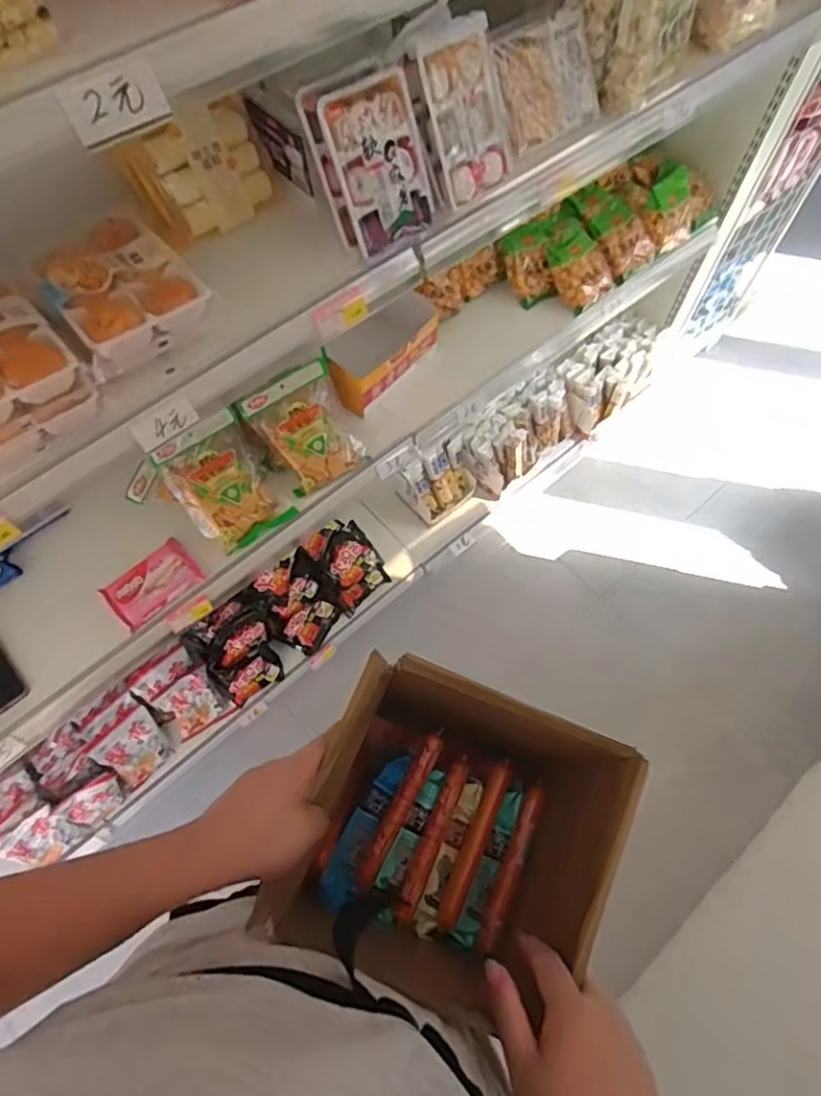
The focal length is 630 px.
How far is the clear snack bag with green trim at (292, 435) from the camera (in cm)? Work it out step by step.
Endpoints: (277, 379), (336, 481)
Actual size ~ 19.6 cm
Size in the image = sqrt((336 - 277)**2 + (481 - 379)**2) = 118 px
Distance = focal length * actual size / size in the image = 630 * 19.6 / 118 = 104.6 cm
